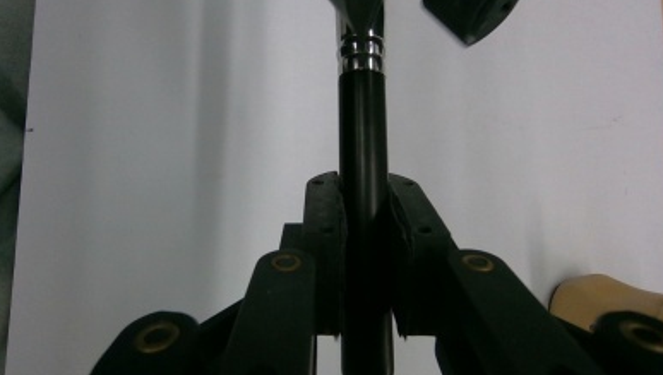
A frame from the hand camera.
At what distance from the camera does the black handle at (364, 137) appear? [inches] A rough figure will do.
About 3 in from the camera.
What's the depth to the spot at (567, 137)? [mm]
About 287 mm from the camera.
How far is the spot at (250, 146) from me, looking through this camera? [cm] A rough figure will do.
Looks like 18 cm.
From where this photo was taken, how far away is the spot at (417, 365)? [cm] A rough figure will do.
It's 21 cm away.
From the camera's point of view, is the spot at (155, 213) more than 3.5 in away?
yes
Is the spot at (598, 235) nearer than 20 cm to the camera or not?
no
